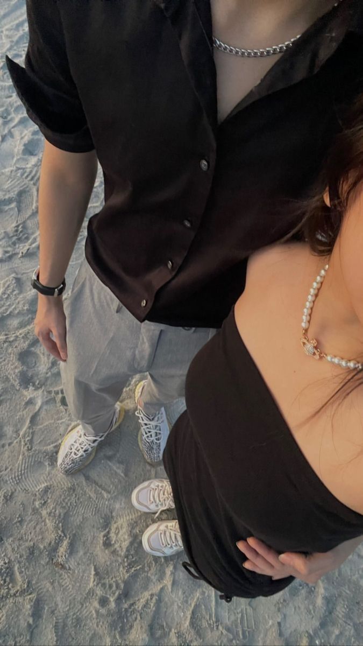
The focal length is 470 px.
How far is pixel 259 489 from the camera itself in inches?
27.7

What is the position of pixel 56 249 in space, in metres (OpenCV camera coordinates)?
(-0.25, -0.15, 0.95)

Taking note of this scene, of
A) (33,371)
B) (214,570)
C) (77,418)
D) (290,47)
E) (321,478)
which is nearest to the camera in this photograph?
(290,47)

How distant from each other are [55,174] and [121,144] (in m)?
0.21

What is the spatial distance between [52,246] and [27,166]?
1.46 m

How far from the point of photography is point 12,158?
2.23m

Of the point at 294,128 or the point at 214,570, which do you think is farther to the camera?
the point at 214,570

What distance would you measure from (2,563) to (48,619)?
0.21m

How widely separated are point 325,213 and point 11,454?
4.35 ft

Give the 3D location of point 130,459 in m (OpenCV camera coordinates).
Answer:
(-0.17, 0.46, 1.59)

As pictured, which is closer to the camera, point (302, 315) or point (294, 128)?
point (294, 128)

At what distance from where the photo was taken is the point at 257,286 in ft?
2.51

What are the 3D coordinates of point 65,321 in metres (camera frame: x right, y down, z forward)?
(-0.27, 0.00, 1.08)

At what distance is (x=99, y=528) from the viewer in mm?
1463

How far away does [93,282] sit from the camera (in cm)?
104

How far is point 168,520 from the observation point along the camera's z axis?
1474mm

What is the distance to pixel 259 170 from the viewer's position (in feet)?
2.09

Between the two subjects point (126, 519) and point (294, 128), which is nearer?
point (294, 128)

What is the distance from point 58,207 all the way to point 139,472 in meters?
1.00

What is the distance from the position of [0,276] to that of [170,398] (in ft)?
3.31

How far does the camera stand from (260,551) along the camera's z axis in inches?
31.1

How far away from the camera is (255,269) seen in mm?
777

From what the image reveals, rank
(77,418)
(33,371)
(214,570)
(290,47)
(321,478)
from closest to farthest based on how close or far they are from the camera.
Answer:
(290,47), (321,478), (214,570), (77,418), (33,371)
